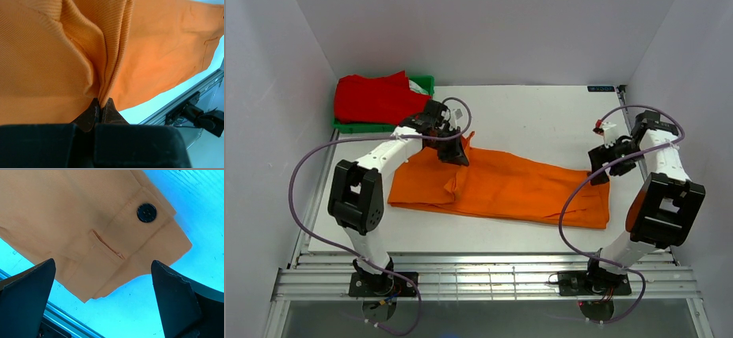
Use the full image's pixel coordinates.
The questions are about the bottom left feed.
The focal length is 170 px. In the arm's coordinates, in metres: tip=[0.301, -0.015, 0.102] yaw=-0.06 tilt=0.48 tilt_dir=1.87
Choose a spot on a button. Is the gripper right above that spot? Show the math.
Button: at (146, 212)
Spot straight below the gripper: (114, 237)
Error right in the picture ~ 0.034 m
Error up in the picture ~ 0.033 m
Picture right, in the arm's axes = (cos(yaw), sin(yaw)) = (cos(-0.06), sin(-0.06)) = (0.998, -0.060)
Picture up, in the arm's axes = (-sin(yaw), cos(yaw)) = (0.060, 0.998)
Move = error right * picture right + error up * picture up = 0.034 * (0.998, -0.060) + 0.033 * (0.060, 0.998) = (0.036, 0.031) m
Target = tip + move = (0.301, -0.015) + (0.036, 0.031) = (0.337, 0.016) m
Length of the move = sqrt(0.036**2 + 0.031**2) = 0.048 m
Lined up (within 0.02 m)? 0.048 >= 0.02, so no
